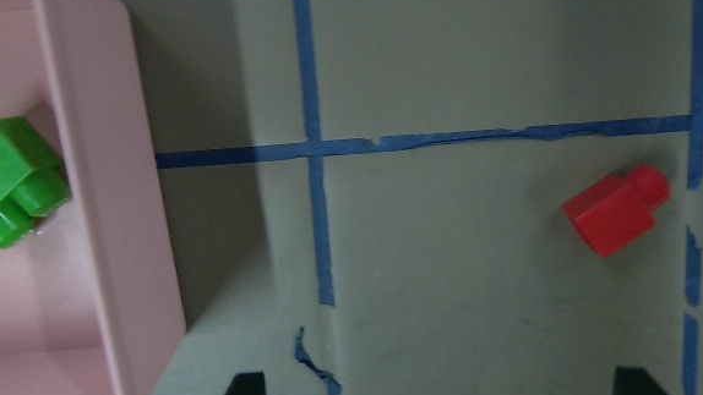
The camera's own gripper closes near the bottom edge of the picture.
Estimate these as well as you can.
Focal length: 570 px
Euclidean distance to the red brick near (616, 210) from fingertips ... 8.2 inches
